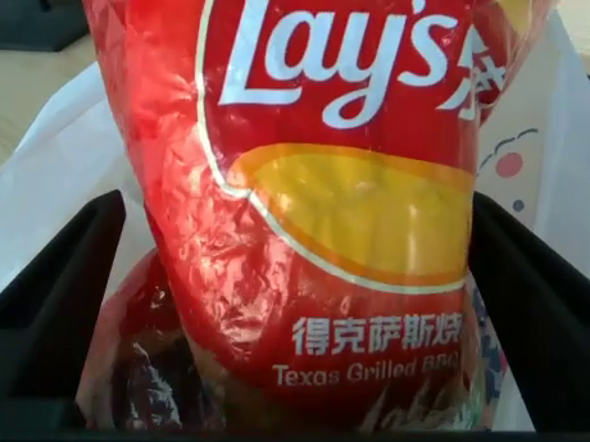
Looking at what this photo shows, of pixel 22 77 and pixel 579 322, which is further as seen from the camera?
pixel 22 77

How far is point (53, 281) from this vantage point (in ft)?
0.275

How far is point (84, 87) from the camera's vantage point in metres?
0.201

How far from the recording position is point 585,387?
0.247 ft

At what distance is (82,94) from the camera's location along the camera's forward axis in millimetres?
199

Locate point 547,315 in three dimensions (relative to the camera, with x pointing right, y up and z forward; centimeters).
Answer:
(4.8, -1.8, 8.5)

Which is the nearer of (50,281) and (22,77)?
(50,281)

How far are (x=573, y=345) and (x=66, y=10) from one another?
2.145ft

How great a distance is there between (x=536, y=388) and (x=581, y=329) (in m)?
0.017

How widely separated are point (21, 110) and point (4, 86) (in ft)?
0.236

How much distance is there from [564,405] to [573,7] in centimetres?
42.4

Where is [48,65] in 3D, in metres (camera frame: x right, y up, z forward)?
(-0.273, 0.172, 0.440)

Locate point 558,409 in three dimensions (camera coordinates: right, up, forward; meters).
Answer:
(0.049, -0.035, 0.082)

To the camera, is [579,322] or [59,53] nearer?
[579,322]

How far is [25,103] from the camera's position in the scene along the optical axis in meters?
0.378

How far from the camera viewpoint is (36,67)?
17.25 inches

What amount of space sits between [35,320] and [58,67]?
461 millimetres

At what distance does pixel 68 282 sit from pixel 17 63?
0.497 m

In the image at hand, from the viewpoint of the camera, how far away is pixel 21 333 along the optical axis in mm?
69

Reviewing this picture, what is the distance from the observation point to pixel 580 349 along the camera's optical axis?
0.250ft

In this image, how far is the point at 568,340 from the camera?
79 millimetres
